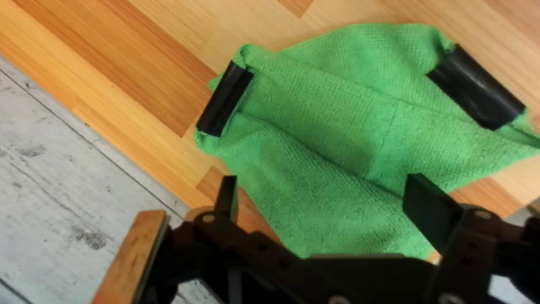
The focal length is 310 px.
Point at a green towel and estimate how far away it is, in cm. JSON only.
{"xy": [344, 123], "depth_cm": 19.6}
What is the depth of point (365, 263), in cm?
9.3
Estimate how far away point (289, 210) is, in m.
0.220
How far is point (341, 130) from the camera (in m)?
0.198
